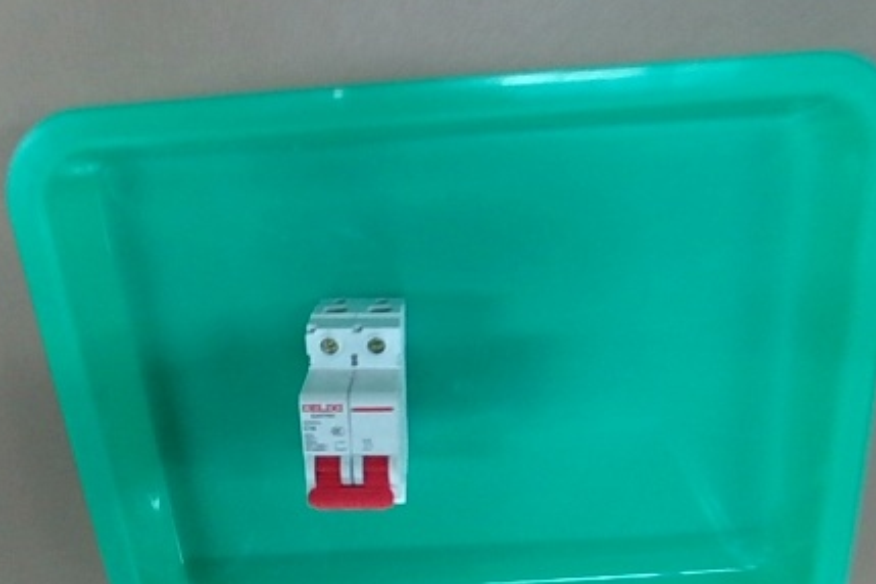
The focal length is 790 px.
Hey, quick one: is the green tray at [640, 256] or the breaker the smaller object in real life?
The breaker.
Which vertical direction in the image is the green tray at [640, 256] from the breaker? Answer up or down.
Up.
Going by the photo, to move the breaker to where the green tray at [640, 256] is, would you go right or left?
Right.
